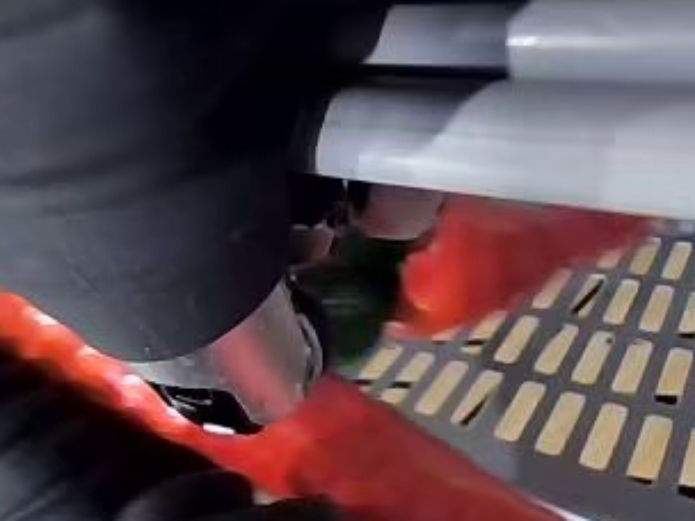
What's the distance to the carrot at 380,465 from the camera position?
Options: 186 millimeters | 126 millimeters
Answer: 186 millimeters
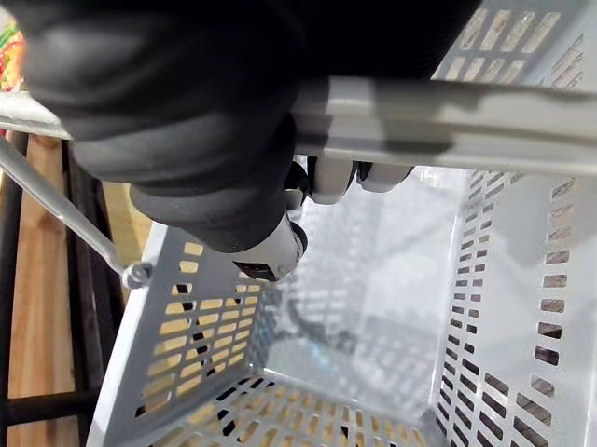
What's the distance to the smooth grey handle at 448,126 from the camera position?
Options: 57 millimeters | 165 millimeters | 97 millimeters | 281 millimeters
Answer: 57 millimeters
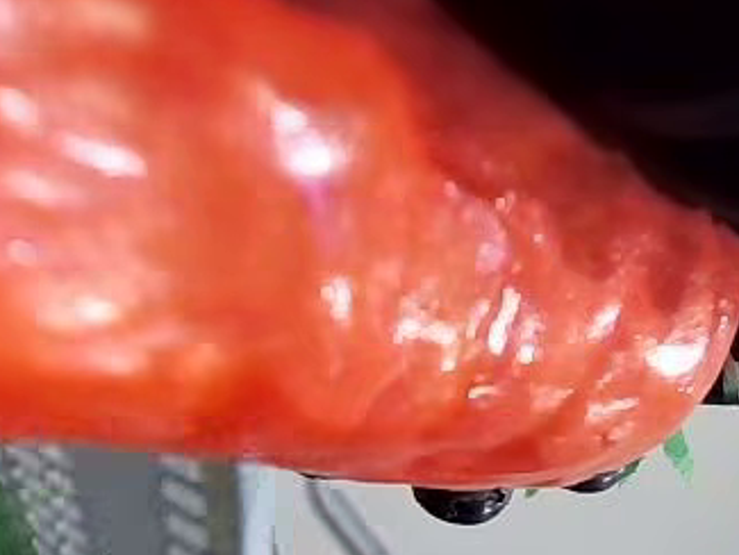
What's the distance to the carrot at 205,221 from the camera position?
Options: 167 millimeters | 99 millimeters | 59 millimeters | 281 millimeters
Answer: 59 millimeters
